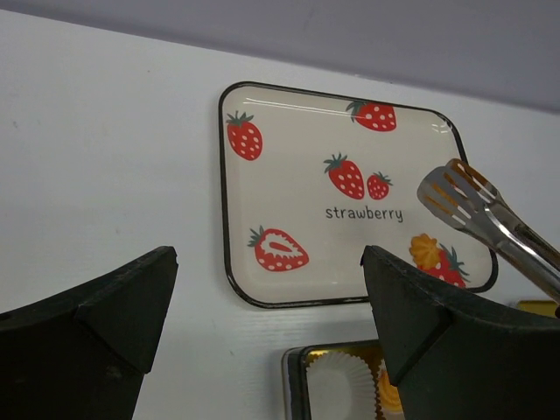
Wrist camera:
> Depth of the strawberry tray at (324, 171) from the viewer? No need to be exact.
41 cm.
> For the next grasp on the strawberry tray, shift left or shift right?
Right.
